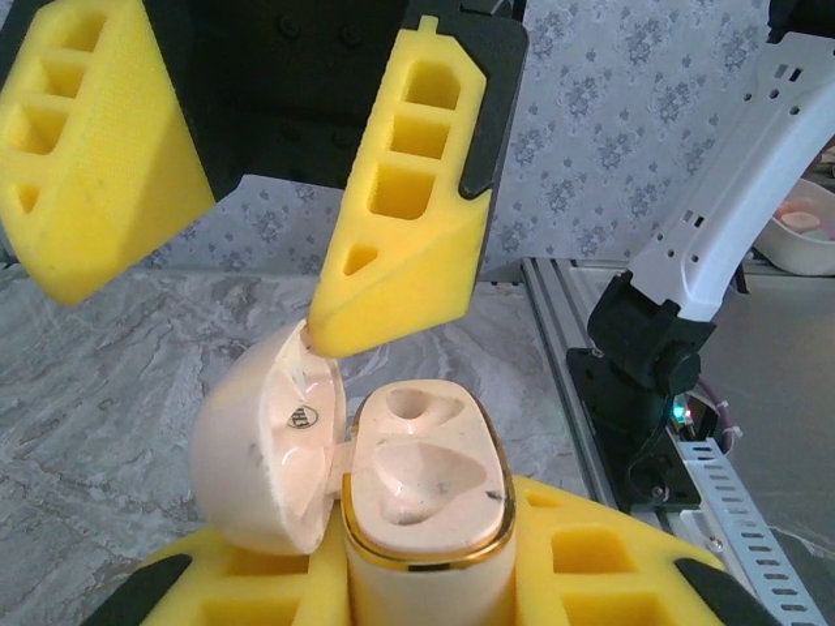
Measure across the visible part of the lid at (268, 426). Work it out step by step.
Physical size ≈ 3.0 cm
Edge pixels: (264, 551), (271, 335)
Size in pixels = √((271 - 264)² + (551 - 335)²) = 216 px
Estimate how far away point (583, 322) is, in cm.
63.1
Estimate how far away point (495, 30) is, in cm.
10.0
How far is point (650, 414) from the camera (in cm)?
45.4
